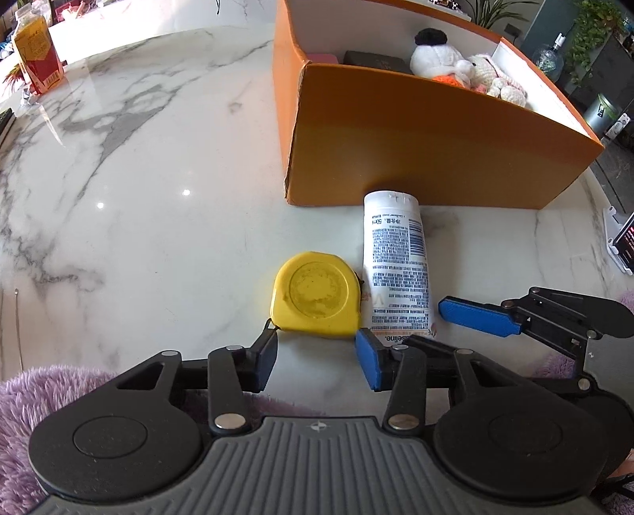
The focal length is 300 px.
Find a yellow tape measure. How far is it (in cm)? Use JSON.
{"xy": [315, 295], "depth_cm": 17.1}
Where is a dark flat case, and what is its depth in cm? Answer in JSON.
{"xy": [375, 61], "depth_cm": 27.5}
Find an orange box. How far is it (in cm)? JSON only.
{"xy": [428, 147], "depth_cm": 16.8}
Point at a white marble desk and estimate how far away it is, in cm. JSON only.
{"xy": [131, 190], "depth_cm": 20.5}
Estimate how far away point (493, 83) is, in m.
0.26
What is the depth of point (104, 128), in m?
0.23
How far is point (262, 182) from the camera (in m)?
0.22
